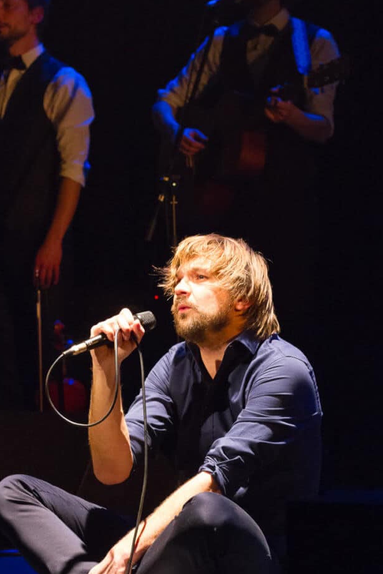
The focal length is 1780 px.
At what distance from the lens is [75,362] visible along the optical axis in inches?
385

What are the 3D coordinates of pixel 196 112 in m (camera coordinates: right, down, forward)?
(0.03, -0.95, 9.62)

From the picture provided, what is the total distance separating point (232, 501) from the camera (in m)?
4.64

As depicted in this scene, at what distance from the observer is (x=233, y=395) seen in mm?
5324

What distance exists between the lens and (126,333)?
4845 mm

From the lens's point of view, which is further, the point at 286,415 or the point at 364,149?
the point at 364,149

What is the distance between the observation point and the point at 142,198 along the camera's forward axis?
32.8 ft

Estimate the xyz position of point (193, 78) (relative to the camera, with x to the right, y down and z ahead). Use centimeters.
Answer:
(1, -114, 974)

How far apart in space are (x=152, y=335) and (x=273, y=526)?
174 inches

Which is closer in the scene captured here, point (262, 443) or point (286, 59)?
point (262, 443)

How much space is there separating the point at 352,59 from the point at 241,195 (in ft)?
2.96

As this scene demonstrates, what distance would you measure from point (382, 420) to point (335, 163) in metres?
1.38

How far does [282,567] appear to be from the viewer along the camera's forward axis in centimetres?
483

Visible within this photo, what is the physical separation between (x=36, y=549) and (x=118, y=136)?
572cm

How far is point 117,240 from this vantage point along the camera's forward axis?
1006 centimetres

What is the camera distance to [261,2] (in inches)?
376

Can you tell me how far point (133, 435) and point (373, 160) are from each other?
12.3ft

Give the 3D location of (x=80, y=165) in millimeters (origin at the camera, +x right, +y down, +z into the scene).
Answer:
(-650, -711, 10383)

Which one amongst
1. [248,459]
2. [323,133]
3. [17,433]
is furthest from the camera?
[323,133]

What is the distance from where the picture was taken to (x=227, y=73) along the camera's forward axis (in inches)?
374

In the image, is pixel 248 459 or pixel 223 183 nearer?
pixel 248 459

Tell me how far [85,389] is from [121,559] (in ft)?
16.3

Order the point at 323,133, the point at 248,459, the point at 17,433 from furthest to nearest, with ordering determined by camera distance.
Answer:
1. the point at 323,133
2. the point at 17,433
3. the point at 248,459
